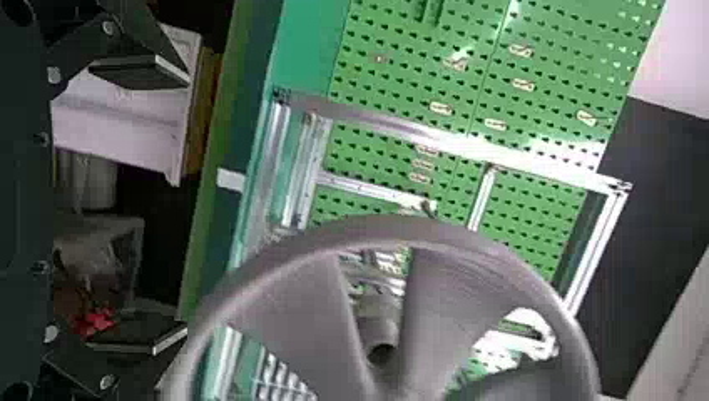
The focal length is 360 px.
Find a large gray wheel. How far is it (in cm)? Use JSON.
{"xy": [281, 301], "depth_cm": 23.0}
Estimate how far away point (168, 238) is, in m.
1.314
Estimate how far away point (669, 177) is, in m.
1.371
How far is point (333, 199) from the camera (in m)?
1.284
